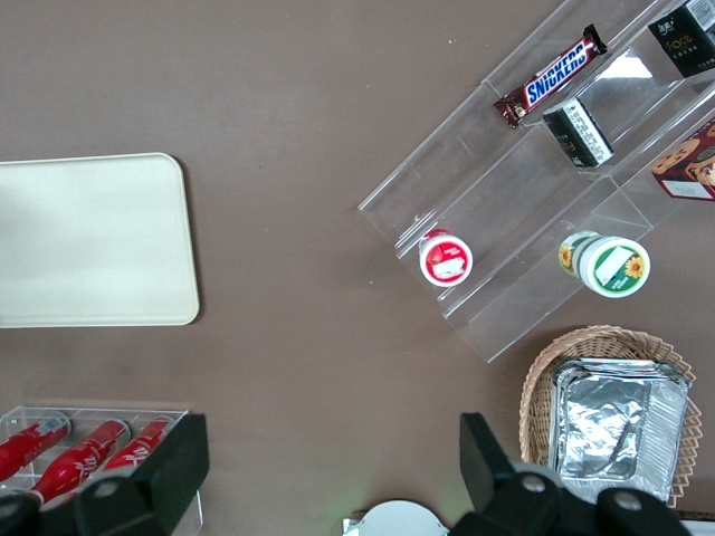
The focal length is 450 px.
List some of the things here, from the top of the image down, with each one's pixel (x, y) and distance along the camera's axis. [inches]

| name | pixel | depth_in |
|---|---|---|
| chocolate bar | [522, 101] | 19.0 |
| small black box | [578, 134] | 16.2 |
| clear acrylic rack | [513, 195] | 22.9 |
| white round object | [446, 260] | 16.7 |
| white green round container | [616, 267] | 14.4 |
| wicker basket | [613, 342] | 23.6 |

